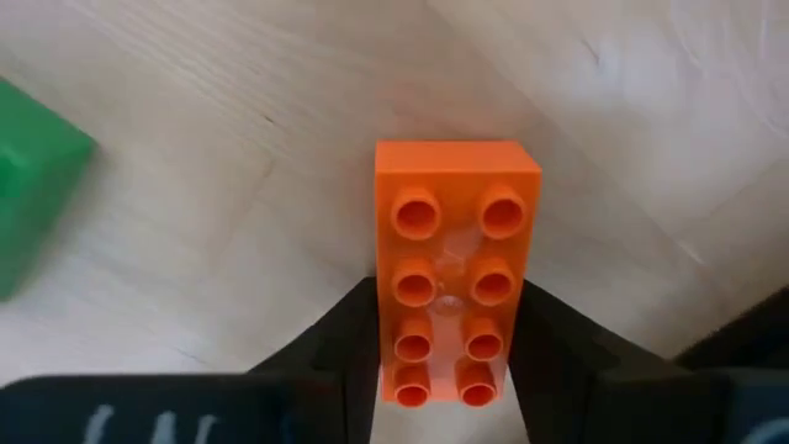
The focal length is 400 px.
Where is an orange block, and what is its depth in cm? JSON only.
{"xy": [456, 186], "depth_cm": 7.7}
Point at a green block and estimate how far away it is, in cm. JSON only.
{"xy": [44, 147], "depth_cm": 8.7}
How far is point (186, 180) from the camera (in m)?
0.101
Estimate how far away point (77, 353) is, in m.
0.125
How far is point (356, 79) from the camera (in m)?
0.090
